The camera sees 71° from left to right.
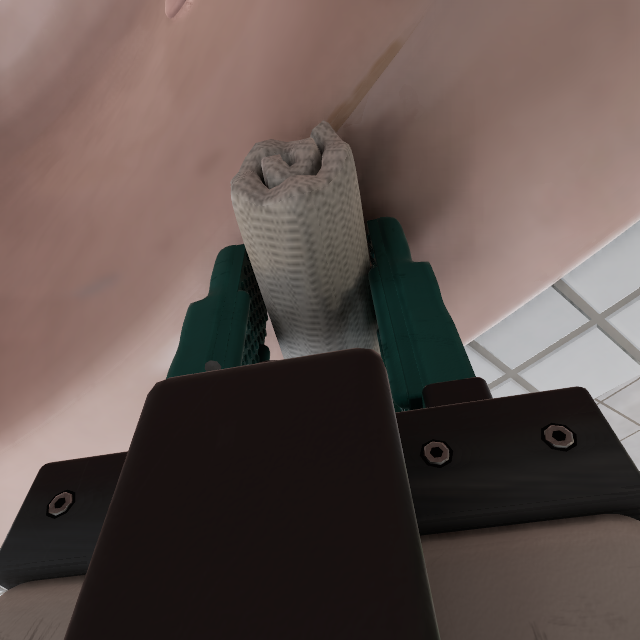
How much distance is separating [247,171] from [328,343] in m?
0.051

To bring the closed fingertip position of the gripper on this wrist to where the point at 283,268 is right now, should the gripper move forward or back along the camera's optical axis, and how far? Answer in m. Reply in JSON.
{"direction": "back", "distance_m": 0.047}

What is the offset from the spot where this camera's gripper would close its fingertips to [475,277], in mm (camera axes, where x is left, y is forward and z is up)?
(-64, 21, -2)

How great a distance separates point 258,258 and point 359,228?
2.9cm

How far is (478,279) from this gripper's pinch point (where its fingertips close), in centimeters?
6.9

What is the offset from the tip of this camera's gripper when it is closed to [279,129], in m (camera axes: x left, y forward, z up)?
(0.012, 0.001, 0.048)

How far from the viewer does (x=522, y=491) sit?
0.061 metres

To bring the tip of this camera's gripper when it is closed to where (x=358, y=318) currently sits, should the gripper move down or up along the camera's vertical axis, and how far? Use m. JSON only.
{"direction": "down", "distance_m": 0.019}

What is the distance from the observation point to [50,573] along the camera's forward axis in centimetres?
6.5

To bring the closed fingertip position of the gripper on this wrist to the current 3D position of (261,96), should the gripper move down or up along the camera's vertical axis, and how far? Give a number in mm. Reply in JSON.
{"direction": "up", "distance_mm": 66}

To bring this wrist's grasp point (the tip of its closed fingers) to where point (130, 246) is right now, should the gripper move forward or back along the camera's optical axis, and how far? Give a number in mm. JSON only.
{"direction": "forward", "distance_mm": 70}

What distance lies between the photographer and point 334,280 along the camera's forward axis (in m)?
0.114

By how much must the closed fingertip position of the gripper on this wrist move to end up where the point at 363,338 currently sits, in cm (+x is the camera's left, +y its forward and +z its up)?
(-1.5, -2.1, -2.5)

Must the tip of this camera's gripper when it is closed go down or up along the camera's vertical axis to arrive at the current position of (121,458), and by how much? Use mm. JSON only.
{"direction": "down", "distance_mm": 43}

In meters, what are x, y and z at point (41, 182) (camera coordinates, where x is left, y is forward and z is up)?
(0.267, 0.430, 0.132)

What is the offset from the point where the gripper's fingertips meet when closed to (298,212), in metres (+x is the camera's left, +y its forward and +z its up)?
(0.003, -0.058, 0.005)

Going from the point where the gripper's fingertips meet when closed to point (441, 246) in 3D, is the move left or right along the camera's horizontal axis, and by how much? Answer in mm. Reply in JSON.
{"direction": "right", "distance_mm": 48}

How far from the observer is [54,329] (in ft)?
0.843

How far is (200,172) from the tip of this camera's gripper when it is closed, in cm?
7.7

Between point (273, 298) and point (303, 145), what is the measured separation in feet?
0.137
